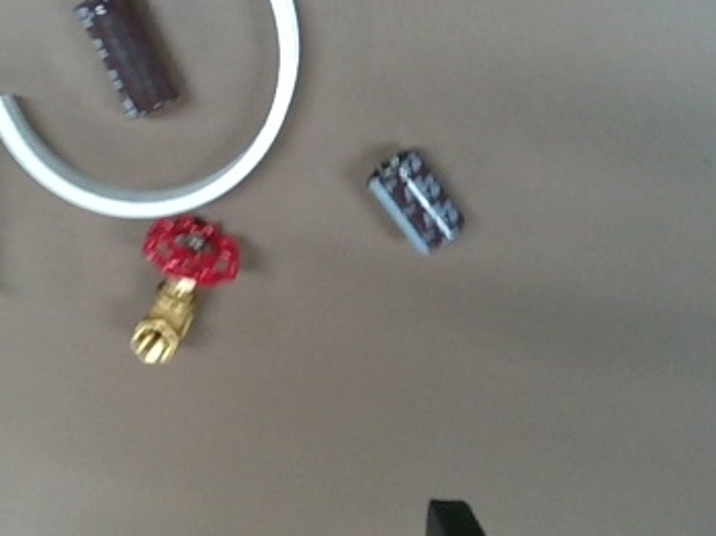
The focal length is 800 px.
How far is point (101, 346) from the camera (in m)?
0.47
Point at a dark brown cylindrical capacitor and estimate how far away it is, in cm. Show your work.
Location: (129, 56)
Opposite edges: (104, 65), (153, 40)
Size in pixels = √((153 − 104)² + (65 − 40)²) = 55 px
Actual size ≈ 2.7 cm
Depth = focal length × actual size / size in pixels = 800 × 2.7 / 55 = 39.3 cm
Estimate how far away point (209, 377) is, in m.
0.47
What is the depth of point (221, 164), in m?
0.43
